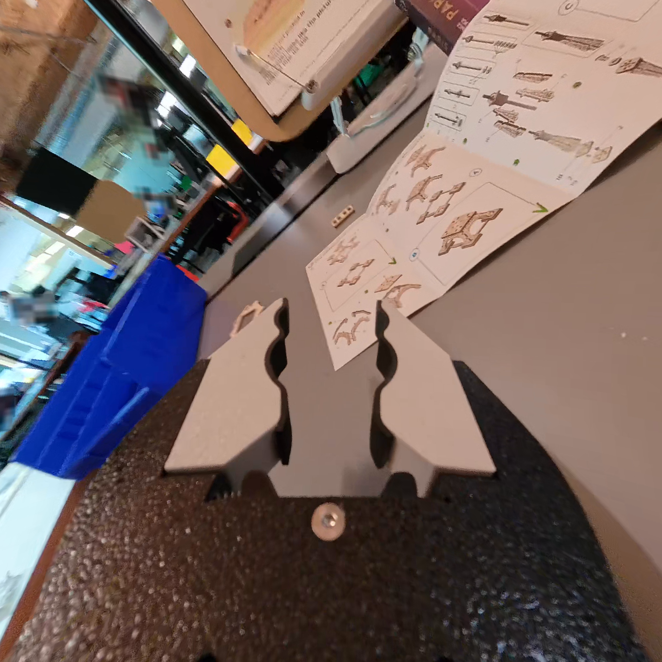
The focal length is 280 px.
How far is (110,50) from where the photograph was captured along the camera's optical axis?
184.08 inches

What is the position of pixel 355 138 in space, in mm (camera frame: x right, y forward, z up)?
(38, 434, 301)

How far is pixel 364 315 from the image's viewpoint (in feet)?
0.700

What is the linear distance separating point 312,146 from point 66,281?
4.502m

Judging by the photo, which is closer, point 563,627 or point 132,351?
point 563,627

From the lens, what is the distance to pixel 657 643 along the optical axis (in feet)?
0.241

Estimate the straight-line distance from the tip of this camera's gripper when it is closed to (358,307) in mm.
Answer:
74

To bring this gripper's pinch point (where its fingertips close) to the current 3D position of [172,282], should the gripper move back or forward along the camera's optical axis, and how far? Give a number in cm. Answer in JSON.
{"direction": "forward", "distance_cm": 30.5}

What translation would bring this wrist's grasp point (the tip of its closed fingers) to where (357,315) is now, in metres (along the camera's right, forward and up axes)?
(0.021, 0.067, -0.002)

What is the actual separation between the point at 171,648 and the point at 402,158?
32.0 centimetres

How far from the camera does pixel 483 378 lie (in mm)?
137

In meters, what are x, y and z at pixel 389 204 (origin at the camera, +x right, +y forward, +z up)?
(0.054, 0.259, 0.118)

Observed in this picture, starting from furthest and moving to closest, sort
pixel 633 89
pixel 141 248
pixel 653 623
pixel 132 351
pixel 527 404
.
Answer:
pixel 141 248 → pixel 132 351 → pixel 633 89 → pixel 527 404 → pixel 653 623

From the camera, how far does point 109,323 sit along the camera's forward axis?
0.543 m

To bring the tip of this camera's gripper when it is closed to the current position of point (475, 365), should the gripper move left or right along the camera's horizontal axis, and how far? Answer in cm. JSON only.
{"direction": "right", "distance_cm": 7.4}

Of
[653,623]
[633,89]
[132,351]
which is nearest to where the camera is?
[653,623]

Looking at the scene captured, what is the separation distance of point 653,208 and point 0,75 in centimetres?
758.3

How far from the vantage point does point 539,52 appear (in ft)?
0.585

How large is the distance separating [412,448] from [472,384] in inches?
1.27

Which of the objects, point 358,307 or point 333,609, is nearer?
point 333,609

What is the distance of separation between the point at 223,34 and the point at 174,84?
440mm

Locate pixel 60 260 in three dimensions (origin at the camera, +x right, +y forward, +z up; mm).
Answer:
(-4821, 4951, 1257)

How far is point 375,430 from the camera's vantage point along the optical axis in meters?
0.075

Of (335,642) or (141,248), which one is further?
(141,248)

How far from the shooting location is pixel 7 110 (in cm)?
452.6

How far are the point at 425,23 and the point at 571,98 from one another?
0.514ft

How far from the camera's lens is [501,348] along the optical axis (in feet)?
0.454
